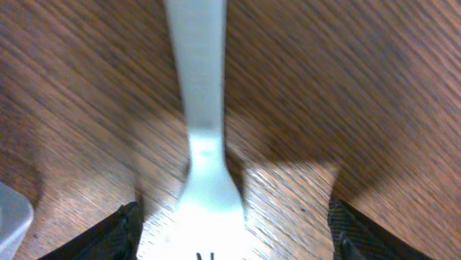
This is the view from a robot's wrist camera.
Input: From this vantage point, how far off is the white plastic utensil located at <209, 215>?
(1) 19.8 centimetres
(2) 9.3 centimetres
Output: 2
Input: Give the lateral move that would center the gripper on the white plastic utensil located at <209, 215>. (Unit: cm)
Output: Left by 0.7 centimetres
